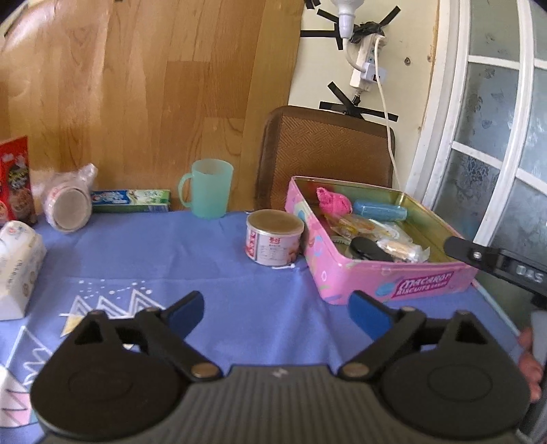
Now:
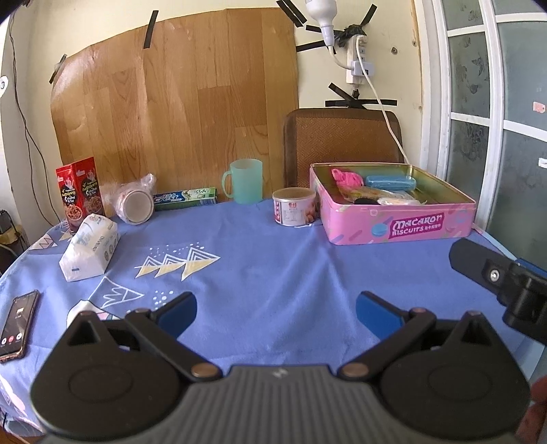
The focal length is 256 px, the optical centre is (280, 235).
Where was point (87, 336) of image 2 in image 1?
on the gripper
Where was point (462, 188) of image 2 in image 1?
[449, 224]
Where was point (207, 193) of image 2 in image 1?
[159, 197]
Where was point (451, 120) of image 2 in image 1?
[452, 150]
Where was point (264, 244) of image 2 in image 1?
[234, 295]
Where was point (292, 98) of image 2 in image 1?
[282, 91]
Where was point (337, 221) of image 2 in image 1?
[338, 278]
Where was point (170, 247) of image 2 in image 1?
[106, 284]
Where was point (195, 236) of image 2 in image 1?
[139, 269]
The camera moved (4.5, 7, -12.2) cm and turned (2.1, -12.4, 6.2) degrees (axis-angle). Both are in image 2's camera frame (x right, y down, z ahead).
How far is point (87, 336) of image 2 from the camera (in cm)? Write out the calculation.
Same point in image 1: it moves with the camera, so can't triangulate
Estimated depth ≈ 7.0 cm
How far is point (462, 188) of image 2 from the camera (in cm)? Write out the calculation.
Same point in image 1: (449, 224)
Lens distortion: too large to triangulate
Estimated depth ≈ 59.9 cm
